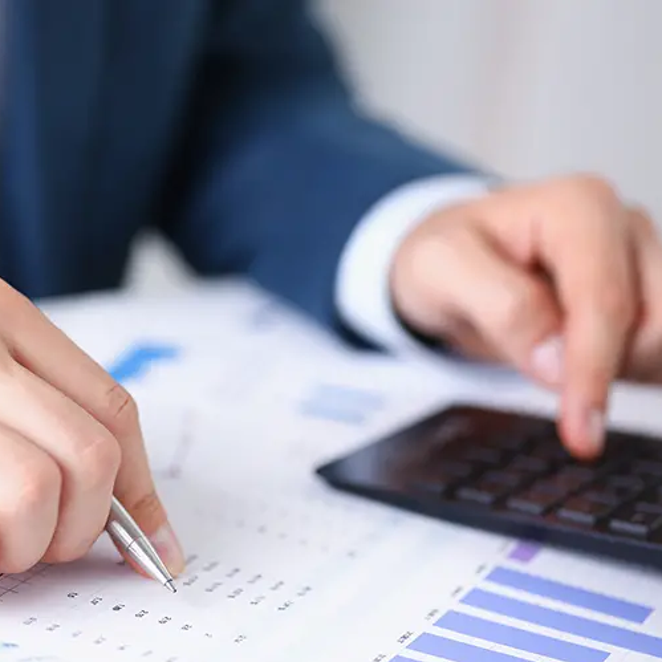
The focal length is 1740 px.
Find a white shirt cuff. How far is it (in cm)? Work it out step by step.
Position in the image: (381, 252)
Edges: (353, 331), (435, 177)
Apparent span = √((435 - 353)² + (331 - 177)²) = 174 px
Real span ≈ 7.2 cm
Depth = focal length · real span / apparent span = 1740 · 7.2 / 174 = 72.0 cm
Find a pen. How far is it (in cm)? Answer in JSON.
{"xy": [117, 510], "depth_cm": 46.7}
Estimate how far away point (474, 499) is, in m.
0.527
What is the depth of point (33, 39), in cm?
77.4
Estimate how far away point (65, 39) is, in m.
0.790
